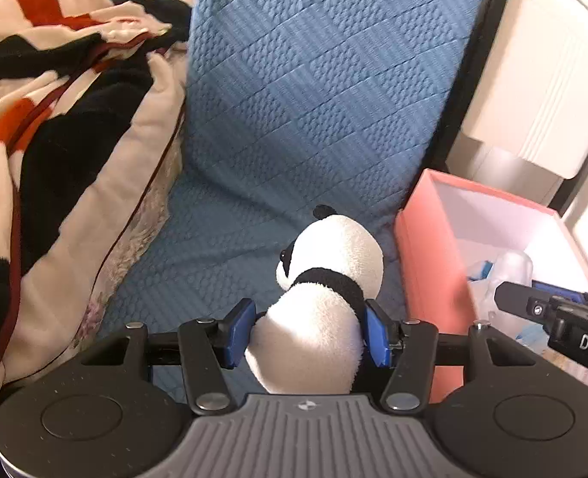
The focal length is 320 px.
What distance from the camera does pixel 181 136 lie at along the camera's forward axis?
1.418 ft

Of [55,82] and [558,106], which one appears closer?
[55,82]

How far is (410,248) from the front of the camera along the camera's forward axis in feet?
1.425

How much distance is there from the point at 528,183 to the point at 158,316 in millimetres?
941

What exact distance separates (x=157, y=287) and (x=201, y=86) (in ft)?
0.875

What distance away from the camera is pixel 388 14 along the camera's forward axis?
0.311 meters

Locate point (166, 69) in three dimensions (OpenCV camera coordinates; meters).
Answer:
(-0.177, -0.230, 0.372)

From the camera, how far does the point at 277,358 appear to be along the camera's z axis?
0.383 feet

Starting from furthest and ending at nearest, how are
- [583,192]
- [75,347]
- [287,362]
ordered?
[583,192]
[75,347]
[287,362]

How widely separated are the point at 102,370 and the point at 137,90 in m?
0.379

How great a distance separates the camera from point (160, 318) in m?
0.329

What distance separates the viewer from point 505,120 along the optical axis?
377 millimetres

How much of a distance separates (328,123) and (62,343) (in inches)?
16.09

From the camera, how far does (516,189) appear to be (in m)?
0.797

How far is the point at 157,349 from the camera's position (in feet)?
0.298

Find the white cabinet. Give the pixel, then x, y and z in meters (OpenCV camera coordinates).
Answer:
(554, 89), at (0.393, -0.227, 0.328)

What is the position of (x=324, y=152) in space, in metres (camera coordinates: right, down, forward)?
(0.043, -0.126, 0.454)

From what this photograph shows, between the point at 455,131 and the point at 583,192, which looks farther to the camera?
the point at 583,192
